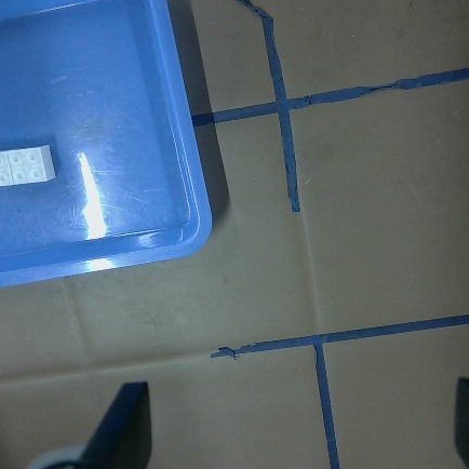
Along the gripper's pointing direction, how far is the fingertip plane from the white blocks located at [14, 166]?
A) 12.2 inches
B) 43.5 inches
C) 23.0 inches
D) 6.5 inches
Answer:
A
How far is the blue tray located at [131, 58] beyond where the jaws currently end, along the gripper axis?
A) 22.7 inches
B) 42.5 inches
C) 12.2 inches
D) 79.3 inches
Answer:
C
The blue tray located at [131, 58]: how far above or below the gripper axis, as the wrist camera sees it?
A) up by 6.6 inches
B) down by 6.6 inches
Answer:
A
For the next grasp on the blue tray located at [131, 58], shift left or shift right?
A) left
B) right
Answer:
A
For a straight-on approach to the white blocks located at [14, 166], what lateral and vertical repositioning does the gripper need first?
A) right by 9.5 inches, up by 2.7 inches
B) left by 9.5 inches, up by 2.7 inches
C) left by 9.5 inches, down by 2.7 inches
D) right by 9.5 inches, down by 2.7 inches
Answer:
B
